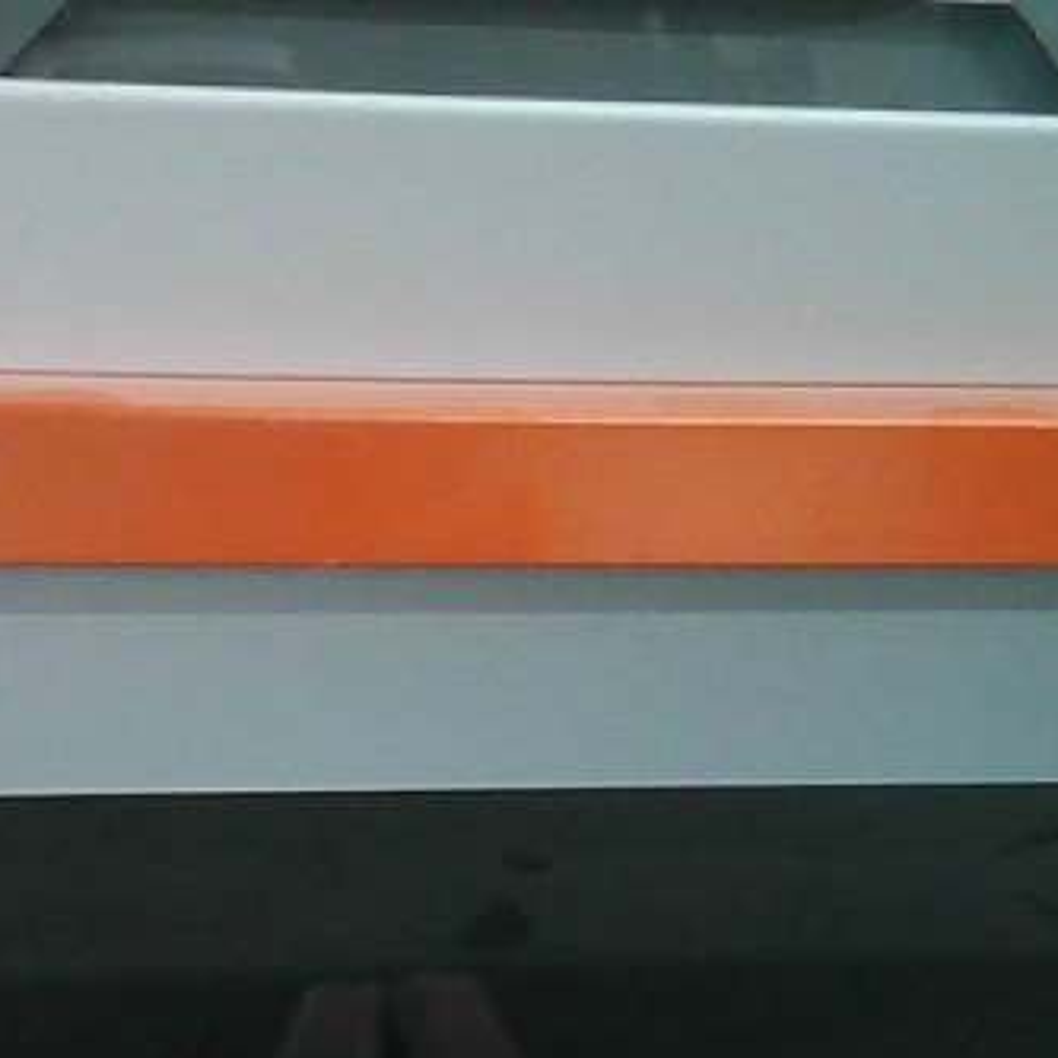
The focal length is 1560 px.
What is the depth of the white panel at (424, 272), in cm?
20.3
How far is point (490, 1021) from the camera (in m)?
0.11
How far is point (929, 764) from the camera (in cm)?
24.6
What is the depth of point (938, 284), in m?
0.22
